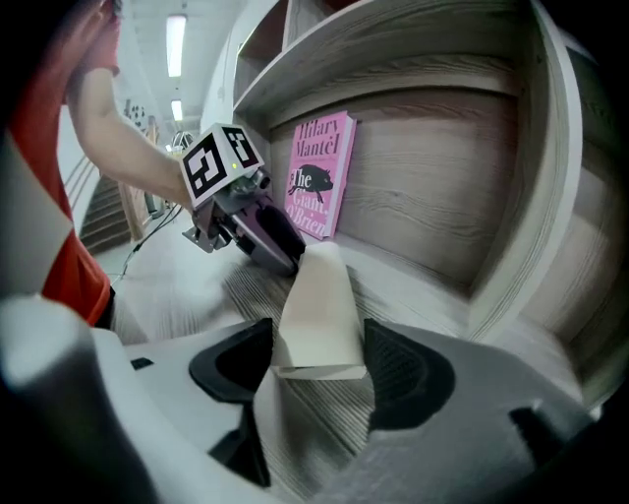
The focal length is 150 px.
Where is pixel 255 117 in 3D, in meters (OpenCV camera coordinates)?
(-0.199, -0.419, 0.366)

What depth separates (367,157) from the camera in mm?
243

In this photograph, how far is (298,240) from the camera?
22.9 centimetres

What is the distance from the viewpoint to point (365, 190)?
0.27m

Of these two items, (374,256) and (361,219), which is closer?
(374,256)

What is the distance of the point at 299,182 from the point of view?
0.32 meters

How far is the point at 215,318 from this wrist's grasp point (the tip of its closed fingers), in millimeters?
107

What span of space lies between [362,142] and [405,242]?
0.20 meters

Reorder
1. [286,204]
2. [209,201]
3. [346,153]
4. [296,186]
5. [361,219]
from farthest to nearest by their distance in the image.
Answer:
[286,204] > [296,186] > [361,219] > [346,153] > [209,201]

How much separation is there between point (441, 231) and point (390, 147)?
0.527 feet

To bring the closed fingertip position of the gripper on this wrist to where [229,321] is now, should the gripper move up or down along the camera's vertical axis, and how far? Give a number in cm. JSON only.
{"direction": "down", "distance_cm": 2.3}

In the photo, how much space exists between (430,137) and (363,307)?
257 mm

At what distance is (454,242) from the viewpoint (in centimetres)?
17.6

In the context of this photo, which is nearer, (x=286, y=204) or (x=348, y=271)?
(x=348, y=271)

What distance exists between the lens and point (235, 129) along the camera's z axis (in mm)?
135

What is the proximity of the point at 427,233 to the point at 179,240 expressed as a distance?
0.55m

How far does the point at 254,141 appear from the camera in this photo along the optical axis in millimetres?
406

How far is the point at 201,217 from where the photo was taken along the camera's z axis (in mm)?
144

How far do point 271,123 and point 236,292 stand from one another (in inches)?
20.23

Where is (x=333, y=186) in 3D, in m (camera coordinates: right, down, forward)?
(0.030, -0.110, 0.254)

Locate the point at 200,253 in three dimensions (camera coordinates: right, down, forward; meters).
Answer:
(-0.235, 0.012, 0.253)

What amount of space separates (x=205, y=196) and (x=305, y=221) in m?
0.22

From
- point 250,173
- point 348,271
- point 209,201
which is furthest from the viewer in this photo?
point 348,271

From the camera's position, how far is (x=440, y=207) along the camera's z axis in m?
0.18

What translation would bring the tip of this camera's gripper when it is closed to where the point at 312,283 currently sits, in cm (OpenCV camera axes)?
(0.3, -2.1, 2.4)

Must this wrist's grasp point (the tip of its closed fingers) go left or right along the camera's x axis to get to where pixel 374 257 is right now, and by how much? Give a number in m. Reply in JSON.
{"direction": "right", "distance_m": 0.109}
